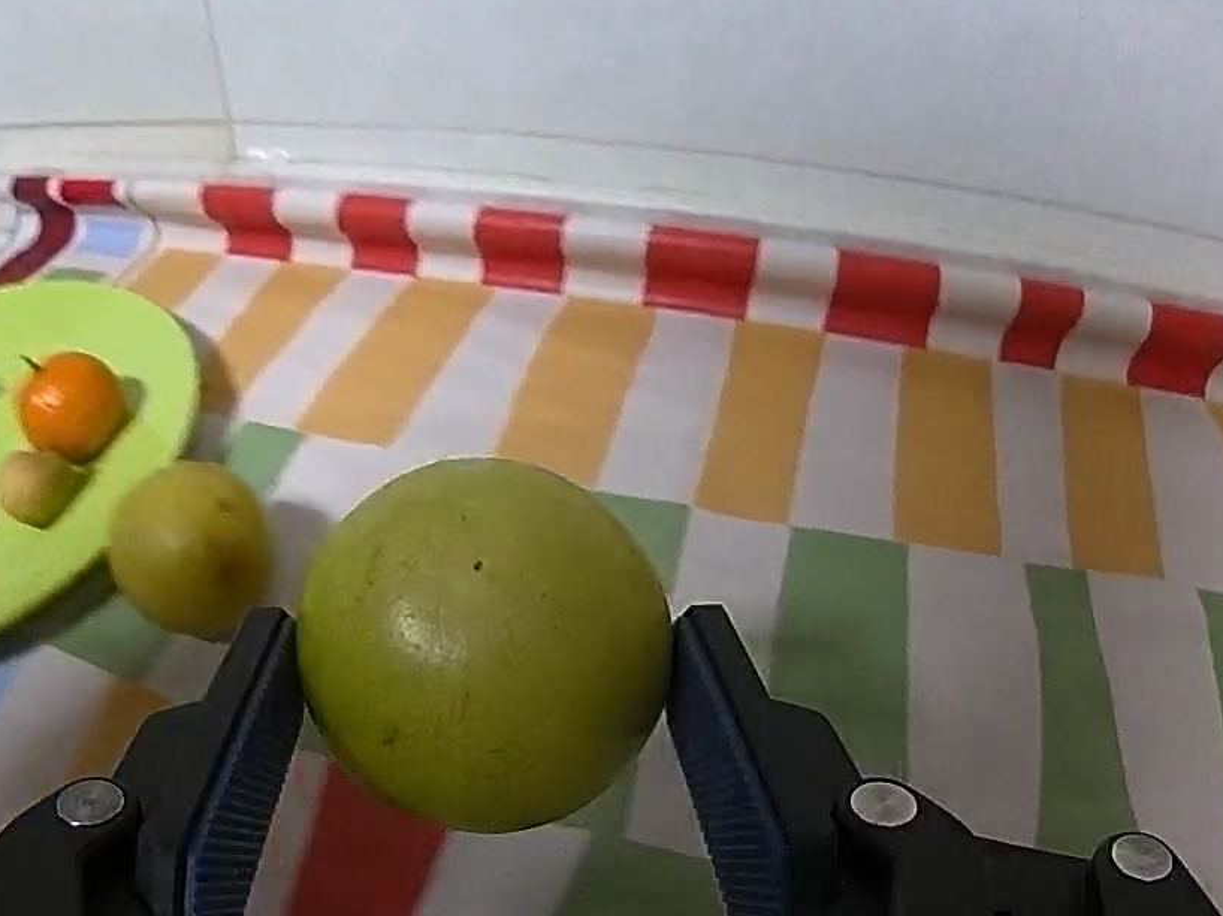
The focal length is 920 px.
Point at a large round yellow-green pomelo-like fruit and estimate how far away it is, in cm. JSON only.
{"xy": [488, 640], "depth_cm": 9.8}
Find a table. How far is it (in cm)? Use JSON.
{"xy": [921, 547], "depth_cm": 26.5}
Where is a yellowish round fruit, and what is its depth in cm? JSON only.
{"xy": [190, 547], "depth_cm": 23.4}
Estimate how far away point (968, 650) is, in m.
0.232
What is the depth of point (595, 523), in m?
0.110
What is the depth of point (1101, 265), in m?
0.311
